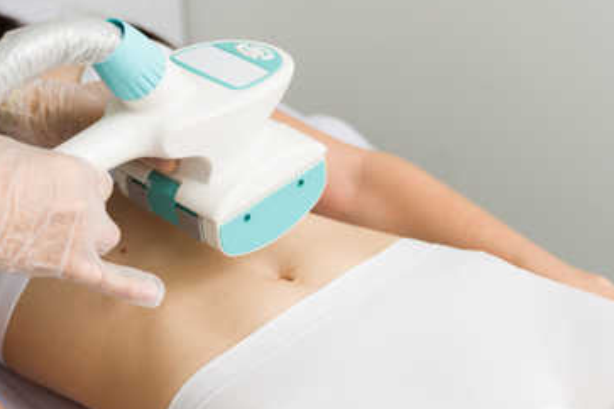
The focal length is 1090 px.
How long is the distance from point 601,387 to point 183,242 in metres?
0.45

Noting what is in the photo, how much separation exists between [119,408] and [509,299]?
0.42 meters

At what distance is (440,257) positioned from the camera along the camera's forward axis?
4.02 ft

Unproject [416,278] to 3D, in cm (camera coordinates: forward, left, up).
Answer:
(119, -12, -8)

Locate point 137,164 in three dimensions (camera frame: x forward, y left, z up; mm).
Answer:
(1036, 163, 38)

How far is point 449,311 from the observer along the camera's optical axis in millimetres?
1134

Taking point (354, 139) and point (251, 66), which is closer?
point (251, 66)

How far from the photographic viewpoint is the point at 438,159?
216cm

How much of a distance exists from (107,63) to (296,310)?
0.36 metres

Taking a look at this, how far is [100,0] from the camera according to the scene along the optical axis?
246cm

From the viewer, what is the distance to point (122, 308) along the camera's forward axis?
1162 millimetres

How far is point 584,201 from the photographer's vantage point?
77.7 inches

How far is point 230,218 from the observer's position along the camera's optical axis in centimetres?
101

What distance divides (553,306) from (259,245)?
317mm

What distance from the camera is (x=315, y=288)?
1.17 meters

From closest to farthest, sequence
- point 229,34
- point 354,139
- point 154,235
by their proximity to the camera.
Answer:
1. point 154,235
2. point 354,139
3. point 229,34

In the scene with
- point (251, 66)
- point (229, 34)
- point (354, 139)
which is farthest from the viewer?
point (229, 34)

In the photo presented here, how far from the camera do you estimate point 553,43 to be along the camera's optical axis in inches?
74.5

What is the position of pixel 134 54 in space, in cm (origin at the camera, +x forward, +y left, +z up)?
(91, 15, 13)

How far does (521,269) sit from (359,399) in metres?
0.32

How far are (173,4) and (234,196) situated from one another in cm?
164

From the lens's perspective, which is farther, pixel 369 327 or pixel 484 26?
pixel 484 26

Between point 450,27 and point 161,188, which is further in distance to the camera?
point 450,27
